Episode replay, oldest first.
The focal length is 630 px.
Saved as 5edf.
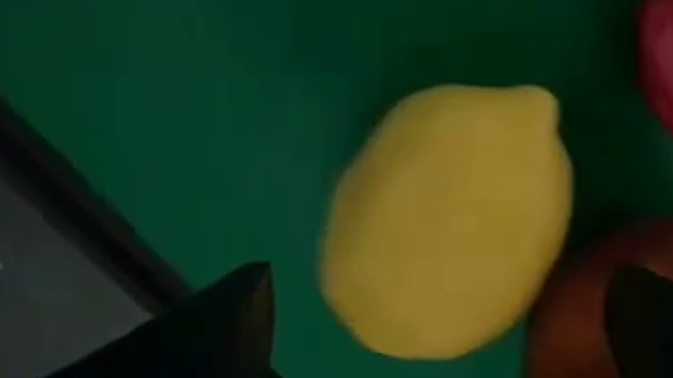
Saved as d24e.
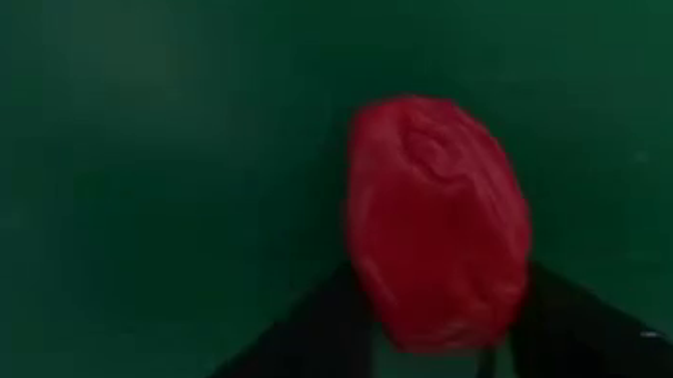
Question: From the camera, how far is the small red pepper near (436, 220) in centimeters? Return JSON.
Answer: {"value_cm": 9.2}

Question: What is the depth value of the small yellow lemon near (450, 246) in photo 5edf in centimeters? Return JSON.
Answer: {"value_cm": 12.6}

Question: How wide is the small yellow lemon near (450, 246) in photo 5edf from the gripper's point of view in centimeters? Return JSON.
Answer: {"value_cm": 5.2}

